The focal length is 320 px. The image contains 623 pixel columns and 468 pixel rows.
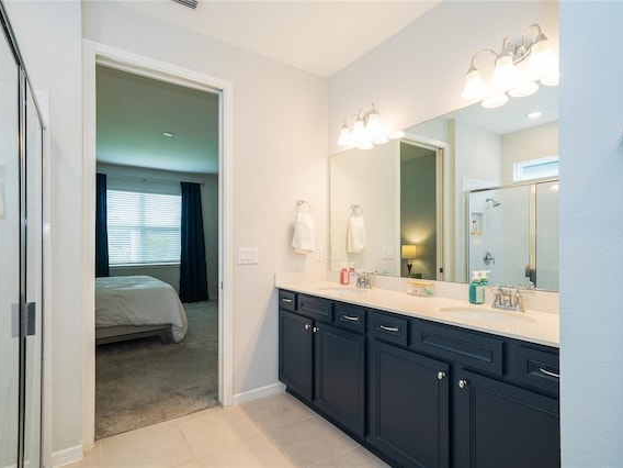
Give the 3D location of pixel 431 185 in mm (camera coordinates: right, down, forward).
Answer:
(818, -333, 2208)

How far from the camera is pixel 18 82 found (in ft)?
3.89

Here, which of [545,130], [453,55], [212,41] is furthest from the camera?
[212,41]

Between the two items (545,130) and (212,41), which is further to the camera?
(212,41)

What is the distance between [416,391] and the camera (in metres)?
1.58

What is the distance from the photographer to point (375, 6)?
208 centimetres

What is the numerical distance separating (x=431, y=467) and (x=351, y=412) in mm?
555

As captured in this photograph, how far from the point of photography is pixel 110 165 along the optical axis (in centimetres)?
613

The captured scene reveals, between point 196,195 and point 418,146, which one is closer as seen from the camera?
point 418,146

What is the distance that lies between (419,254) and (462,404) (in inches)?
41.2

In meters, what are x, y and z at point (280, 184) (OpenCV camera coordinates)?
(-0.26, -0.42, 2.73)

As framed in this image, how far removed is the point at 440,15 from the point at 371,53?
2.00 ft

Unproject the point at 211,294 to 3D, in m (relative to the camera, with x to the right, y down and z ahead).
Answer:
(-2.25, 1.37, 7.25)

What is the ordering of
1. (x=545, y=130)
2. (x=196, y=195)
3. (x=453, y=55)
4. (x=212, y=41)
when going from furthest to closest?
(x=196, y=195), (x=212, y=41), (x=453, y=55), (x=545, y=130)

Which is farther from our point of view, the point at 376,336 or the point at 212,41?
the point at 212,41

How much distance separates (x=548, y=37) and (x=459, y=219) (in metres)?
1.00

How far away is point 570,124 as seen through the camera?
80 centimetres

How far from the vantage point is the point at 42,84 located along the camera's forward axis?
1774 millimetres

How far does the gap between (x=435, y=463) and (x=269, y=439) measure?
1015 millimetres

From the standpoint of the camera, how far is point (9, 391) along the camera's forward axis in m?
1.05

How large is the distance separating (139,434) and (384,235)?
2.16 meters

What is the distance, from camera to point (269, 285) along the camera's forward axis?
2672 mm

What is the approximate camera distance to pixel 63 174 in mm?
1825
